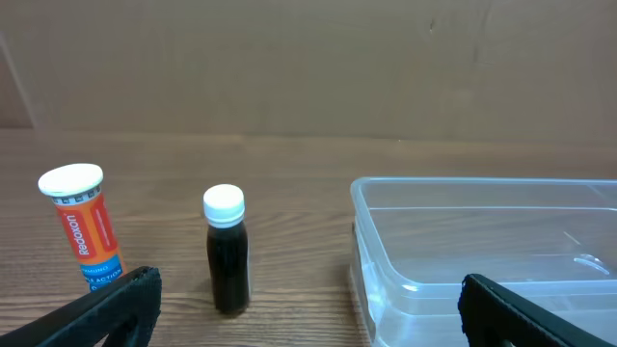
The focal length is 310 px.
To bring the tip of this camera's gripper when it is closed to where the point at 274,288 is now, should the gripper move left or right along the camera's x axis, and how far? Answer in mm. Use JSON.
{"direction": "left", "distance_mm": 33}

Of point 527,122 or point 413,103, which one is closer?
point 413,103

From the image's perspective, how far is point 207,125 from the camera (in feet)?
1.955

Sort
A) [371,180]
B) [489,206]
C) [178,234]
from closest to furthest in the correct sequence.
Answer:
[371,180], [489,206], [178,234]

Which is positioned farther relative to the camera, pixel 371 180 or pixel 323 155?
pixel 323 155

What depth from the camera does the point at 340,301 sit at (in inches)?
11.48

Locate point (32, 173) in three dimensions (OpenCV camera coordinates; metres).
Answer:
(-0.400, -0.002, 0.446)

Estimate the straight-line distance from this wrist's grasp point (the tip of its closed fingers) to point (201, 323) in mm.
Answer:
211

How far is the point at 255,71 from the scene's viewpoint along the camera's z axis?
55.6cm

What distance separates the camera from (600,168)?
1.892ft

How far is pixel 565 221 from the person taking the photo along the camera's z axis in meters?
0.317

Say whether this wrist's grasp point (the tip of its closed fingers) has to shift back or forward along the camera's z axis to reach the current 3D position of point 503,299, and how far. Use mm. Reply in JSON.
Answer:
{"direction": "back", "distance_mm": 19}

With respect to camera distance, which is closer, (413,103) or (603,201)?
(603,201)

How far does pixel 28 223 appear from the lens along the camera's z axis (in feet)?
1.166

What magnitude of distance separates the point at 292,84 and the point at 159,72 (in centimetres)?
23.3

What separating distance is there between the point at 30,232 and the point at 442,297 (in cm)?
41.8

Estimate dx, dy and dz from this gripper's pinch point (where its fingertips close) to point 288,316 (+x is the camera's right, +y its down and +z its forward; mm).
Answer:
(-18, 91, 179)

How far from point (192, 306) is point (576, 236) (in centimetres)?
39.8

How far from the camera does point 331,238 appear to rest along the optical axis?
14.40 inches

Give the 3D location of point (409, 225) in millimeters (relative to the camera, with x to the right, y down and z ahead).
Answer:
(98, 50, 308)

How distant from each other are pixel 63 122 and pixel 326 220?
52.7 cm

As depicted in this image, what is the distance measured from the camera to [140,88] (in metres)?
0.552

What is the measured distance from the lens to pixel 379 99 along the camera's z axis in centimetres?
60.3

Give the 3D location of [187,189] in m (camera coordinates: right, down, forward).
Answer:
(-0.170, 0.021, 0.434)

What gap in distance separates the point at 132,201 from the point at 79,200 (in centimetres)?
22.3

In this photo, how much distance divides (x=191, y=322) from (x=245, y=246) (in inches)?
3.29

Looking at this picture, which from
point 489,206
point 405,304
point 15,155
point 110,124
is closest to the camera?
point 405,304
